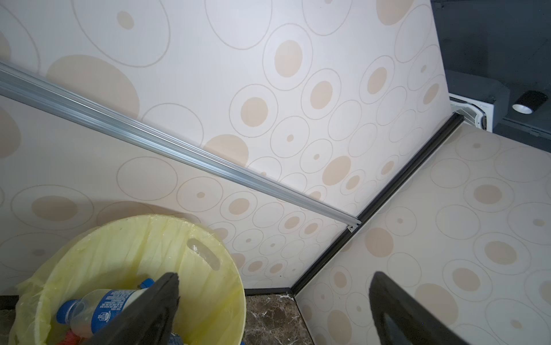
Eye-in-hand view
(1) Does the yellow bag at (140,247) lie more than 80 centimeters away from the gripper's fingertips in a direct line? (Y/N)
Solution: N
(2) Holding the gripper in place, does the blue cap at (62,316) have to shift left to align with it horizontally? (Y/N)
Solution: N
